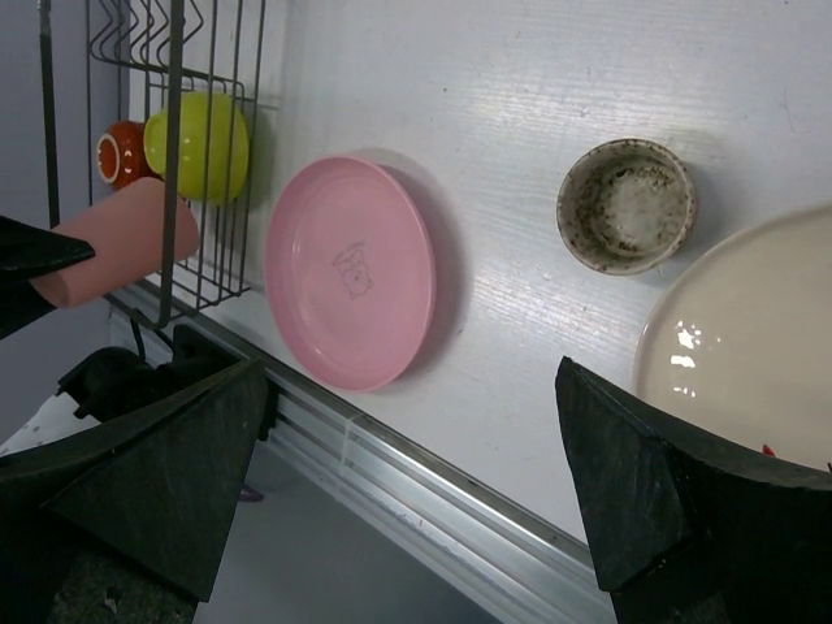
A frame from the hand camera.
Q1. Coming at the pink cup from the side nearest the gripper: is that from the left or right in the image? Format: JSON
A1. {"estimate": "right"}

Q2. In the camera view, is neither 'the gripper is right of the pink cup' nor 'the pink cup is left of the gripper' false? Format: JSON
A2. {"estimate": "yes"}

